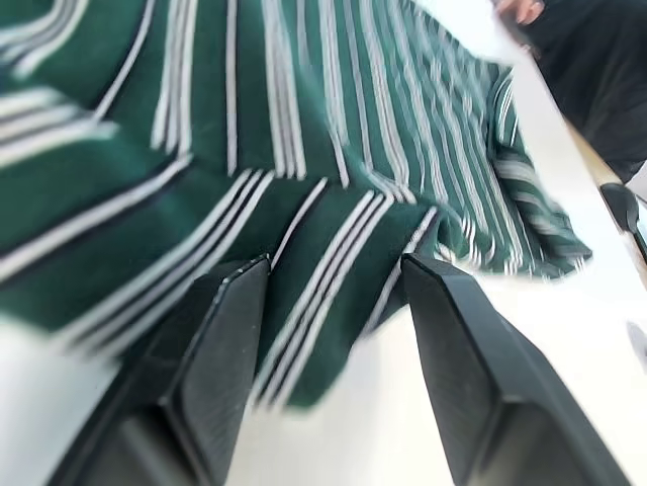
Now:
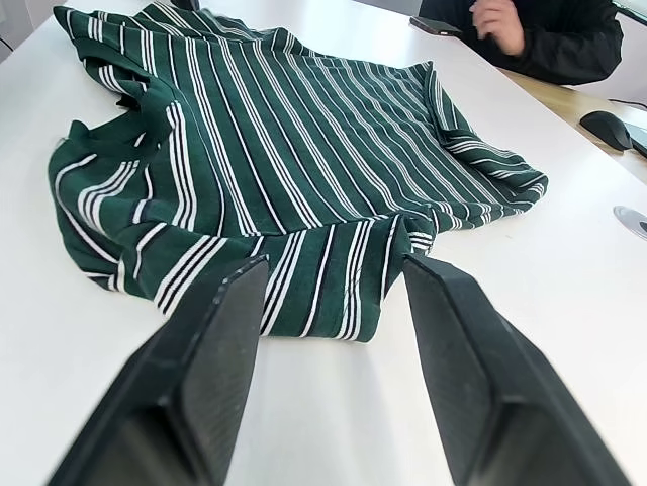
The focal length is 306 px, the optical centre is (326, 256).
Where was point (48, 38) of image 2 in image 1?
out of view
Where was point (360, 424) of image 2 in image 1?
out of view
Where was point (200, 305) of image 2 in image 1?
on the gripper
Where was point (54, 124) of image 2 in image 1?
out of view
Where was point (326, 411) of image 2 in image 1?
out of view
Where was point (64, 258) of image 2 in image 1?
out of view
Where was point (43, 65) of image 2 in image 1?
out of view
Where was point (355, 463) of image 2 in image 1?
out of view
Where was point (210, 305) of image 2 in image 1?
on the gripper
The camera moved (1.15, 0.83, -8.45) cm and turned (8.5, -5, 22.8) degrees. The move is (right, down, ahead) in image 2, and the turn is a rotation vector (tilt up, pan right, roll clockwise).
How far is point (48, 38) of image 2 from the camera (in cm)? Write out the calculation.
Match in image 1: out of view, so can't triangulate
Estimated depth ≈ 28.4 cm
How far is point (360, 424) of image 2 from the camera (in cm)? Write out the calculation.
Match in image 1: out of view, so can't triangulate
Estimated depth ≈ 12.7 cm
